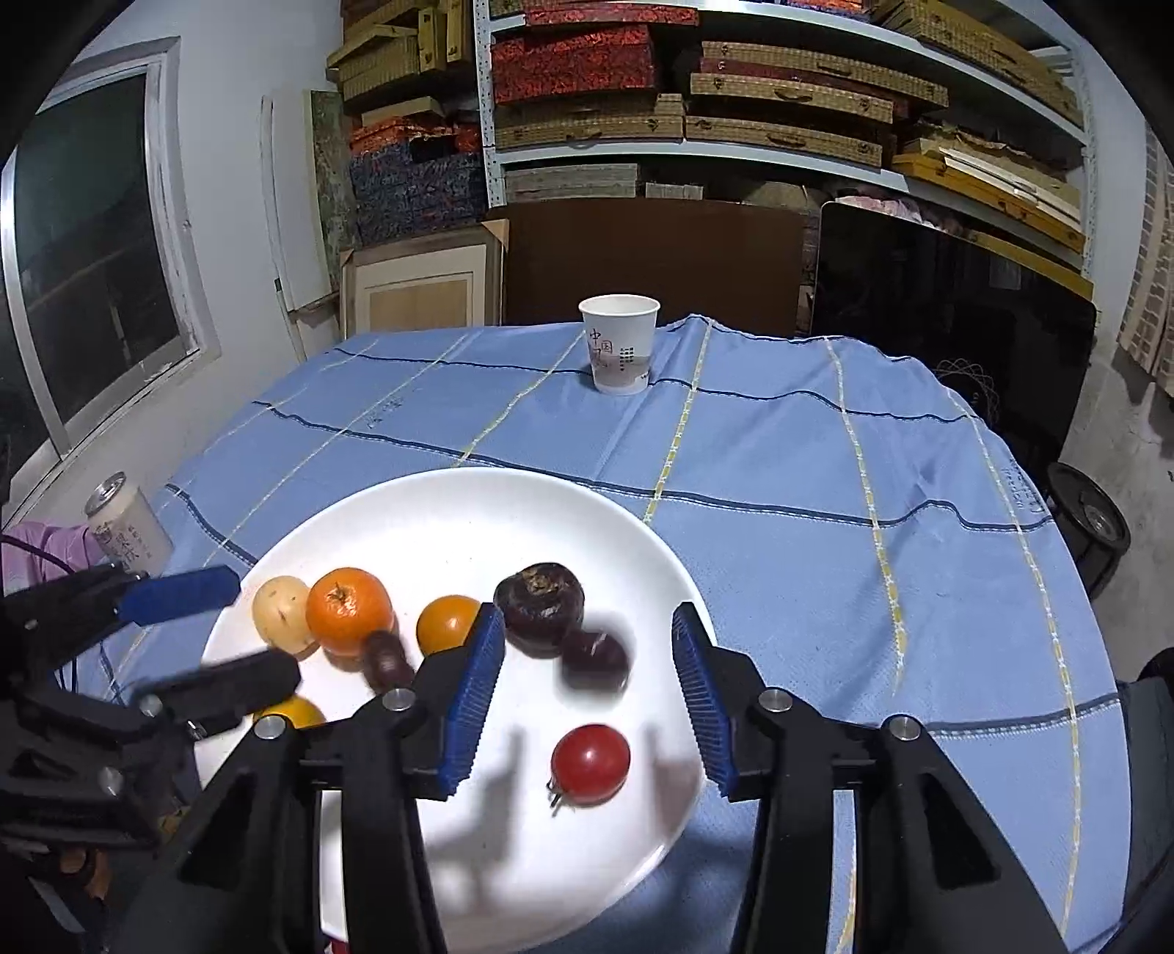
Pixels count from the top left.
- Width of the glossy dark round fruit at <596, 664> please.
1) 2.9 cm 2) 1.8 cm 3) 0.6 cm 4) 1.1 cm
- 1
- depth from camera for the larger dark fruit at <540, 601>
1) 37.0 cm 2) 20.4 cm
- 2
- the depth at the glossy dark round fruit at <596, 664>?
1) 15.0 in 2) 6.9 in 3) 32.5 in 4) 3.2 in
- 2
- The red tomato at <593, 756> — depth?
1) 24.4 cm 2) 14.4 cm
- 2
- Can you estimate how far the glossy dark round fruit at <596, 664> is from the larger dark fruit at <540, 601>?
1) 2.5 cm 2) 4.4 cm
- 2
